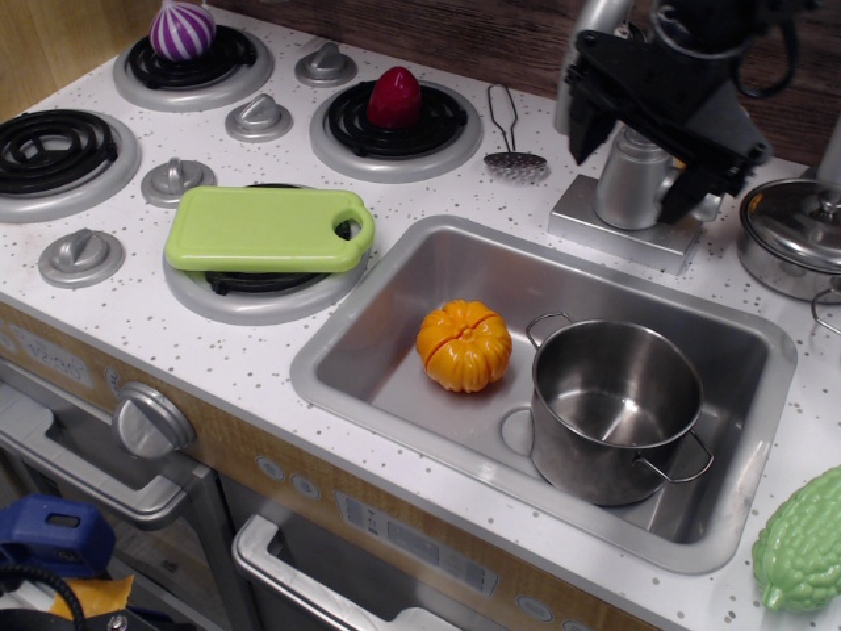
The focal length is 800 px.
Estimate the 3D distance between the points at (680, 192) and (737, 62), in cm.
6.1
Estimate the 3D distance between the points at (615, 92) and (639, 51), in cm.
2.1
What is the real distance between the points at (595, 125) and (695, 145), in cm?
5.0
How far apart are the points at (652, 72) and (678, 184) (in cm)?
5.8
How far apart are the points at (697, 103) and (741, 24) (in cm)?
4.2
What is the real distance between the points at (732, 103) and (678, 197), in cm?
4.9
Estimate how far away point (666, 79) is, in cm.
33.5
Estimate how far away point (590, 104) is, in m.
0.375
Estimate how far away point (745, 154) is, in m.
0.342
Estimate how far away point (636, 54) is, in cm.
36.3
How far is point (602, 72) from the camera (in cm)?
37.2
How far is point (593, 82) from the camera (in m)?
0.374
